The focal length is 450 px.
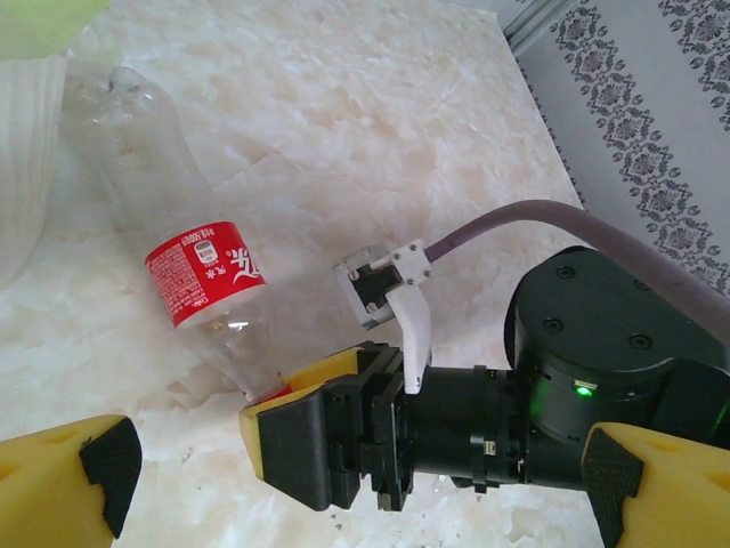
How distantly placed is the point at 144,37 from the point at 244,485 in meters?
0.350

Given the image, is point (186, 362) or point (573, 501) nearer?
point (186, 362)

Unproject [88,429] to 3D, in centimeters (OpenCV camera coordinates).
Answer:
(-5.0, 2.8, 8.2)

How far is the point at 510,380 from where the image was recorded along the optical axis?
0.224m

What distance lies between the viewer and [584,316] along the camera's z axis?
0.516 ft

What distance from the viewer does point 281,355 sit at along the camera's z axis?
0.331 m

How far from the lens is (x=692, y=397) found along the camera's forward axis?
0.483 ft

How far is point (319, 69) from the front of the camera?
0.455 m

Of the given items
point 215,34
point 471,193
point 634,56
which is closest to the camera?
point 215,34

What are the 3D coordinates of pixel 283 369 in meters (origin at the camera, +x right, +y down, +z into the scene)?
(-0.054, 0.067, 0.328)

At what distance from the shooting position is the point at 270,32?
1.429 feet

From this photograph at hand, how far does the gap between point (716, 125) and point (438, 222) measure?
42.1 cm

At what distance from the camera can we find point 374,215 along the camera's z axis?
427 mm

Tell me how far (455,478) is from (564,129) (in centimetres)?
66.4

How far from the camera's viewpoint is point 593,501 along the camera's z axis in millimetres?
91

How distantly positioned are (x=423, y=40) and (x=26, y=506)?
0.629 meters

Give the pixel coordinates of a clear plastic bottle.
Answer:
[202,274]

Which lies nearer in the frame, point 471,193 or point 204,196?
point 204,196
